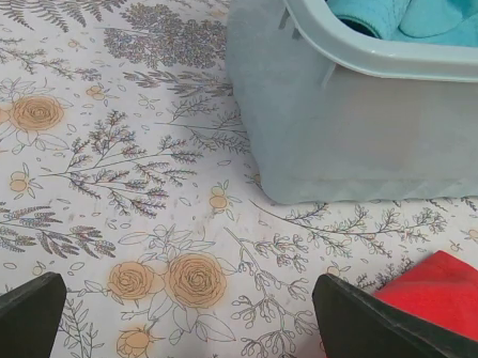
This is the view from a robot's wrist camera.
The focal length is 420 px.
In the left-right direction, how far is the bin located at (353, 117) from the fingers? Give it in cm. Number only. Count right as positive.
8.6
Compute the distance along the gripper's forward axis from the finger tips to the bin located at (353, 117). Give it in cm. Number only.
10.6
